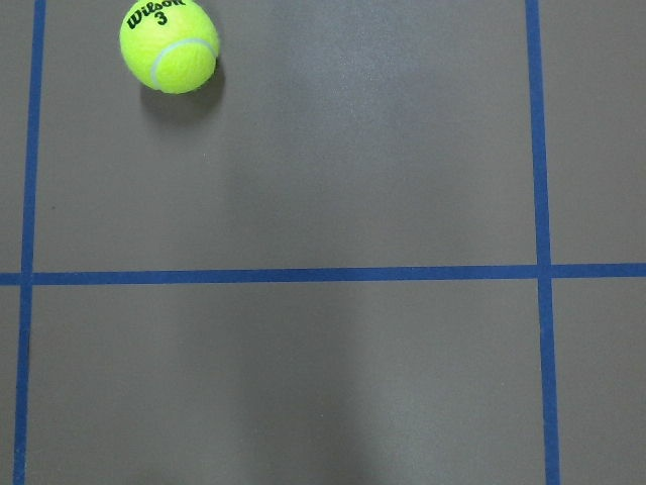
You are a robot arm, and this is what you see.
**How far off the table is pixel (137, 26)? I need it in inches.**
~2.5 inches.

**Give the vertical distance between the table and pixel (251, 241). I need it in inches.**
~0.0 inches.

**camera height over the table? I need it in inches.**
~14.1 inches.

